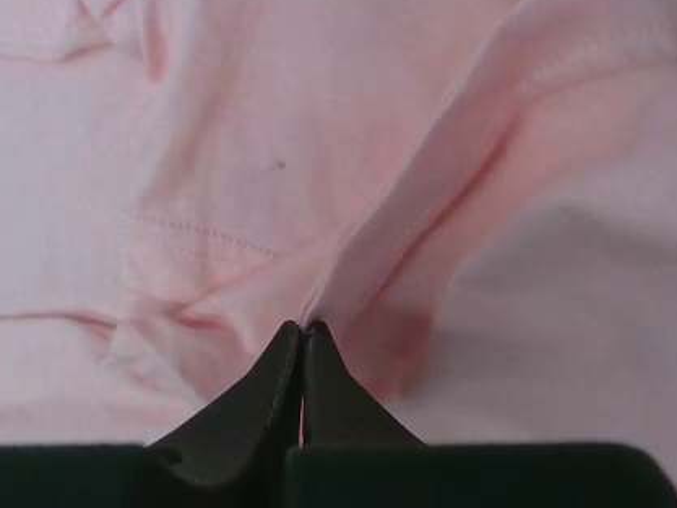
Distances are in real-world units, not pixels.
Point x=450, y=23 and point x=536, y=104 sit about 2.7 cm from each other.
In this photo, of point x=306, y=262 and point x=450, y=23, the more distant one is point x=306, y=262.
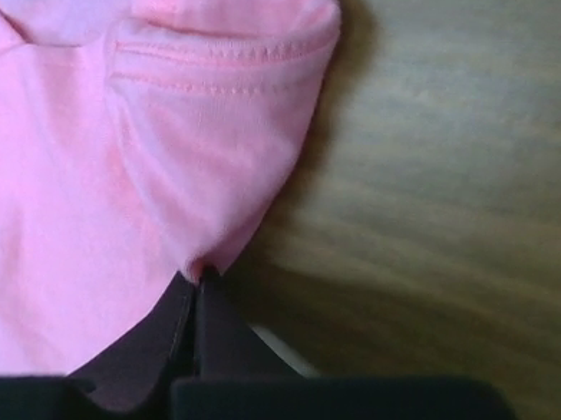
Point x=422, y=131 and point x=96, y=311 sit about 11.2 cm from each other.
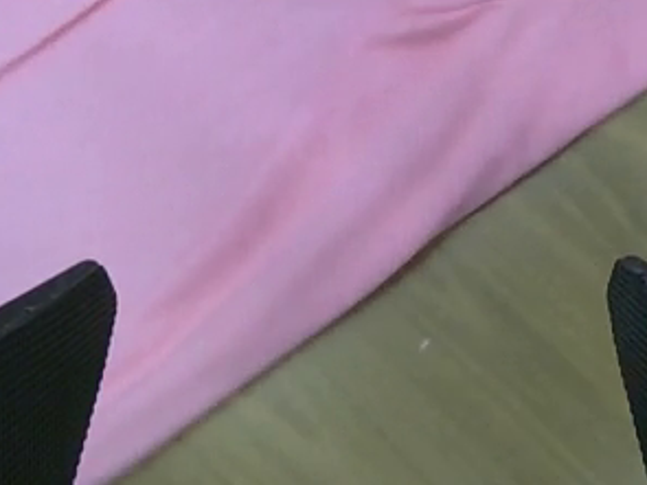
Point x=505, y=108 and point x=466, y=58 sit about 2.3 cm from each other.
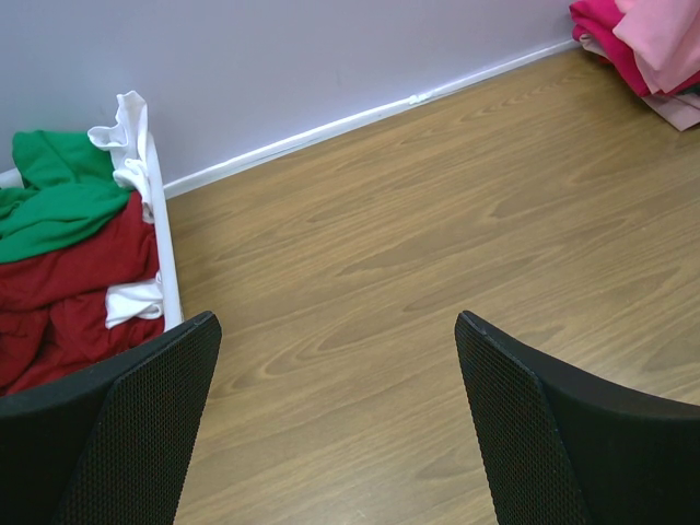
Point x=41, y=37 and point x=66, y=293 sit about 27.8 cm from each other.
